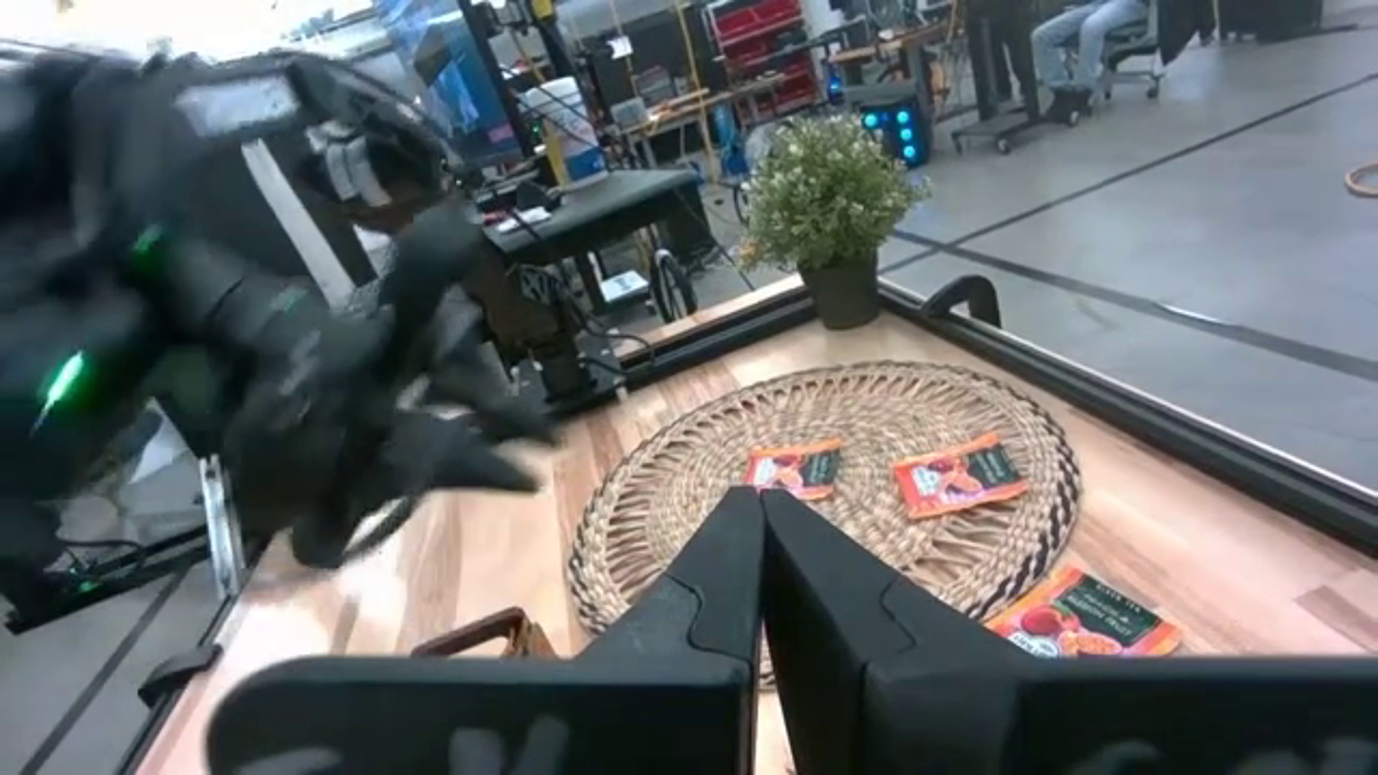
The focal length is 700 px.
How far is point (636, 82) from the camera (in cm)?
427.1
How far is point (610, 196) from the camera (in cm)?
128.8
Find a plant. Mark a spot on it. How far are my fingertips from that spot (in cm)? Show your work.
Where the fingertips would meet: at (758, 512), depth ≈ 10.9 cm
Plant: at (834, 192), depth ≈ 67.1 cm
Ahead = object depth - fingertip depth = 67.1 - 10.9 = 56.2 cm
Right of the fingertips ≈ 12.7 cm
Down from the fingertips ≈ -21.0 cm
Total distance = sqrt(ahead^2 + right^2 + down^2) = sqrt(56.2^2 + 12.7^2 + (-21.0)^2) = 61.3 cm
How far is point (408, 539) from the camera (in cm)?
66.0
